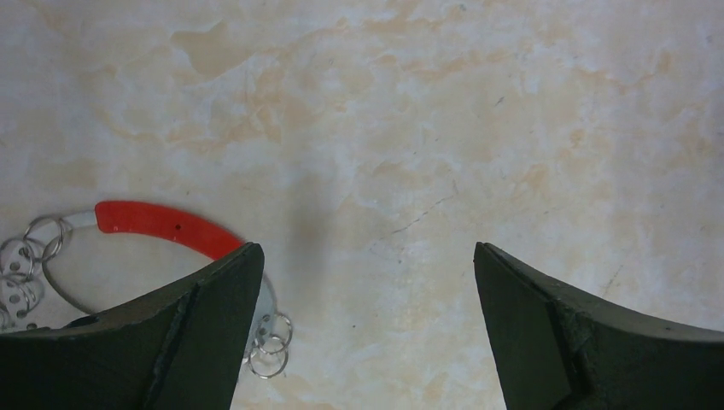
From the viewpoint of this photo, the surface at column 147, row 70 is 20.0 centimetres away.
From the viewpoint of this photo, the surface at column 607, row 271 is 29.1 centimetres away.
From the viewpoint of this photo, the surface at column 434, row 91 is 24.7 centimetres away.
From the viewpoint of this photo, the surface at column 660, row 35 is 30.2 centimetres away.
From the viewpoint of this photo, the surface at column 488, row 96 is 25.9 centimetres away.
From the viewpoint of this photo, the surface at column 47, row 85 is 18.7 centimetres away.
